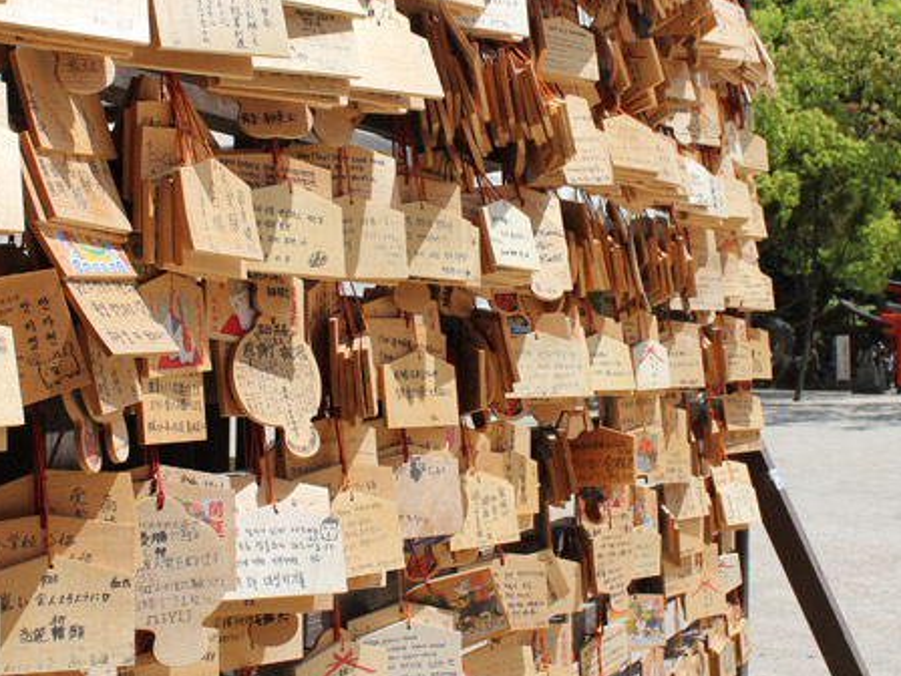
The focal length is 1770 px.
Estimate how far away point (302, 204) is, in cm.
130.7
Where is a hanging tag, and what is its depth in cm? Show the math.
Position in the image: (177, 580)
Opposite edges: (173, 499), (182, 664)
Apparent size = sqrt((182 - 173)^2 + (664 - 499)^2) = 165 px
True size ≈ 11.9 cm
Distance from the camera = focal length * true size / apparent size = 1770 * 11.9 / 165 = 127.7 cm
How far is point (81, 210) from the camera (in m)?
1.252
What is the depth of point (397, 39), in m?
1.334
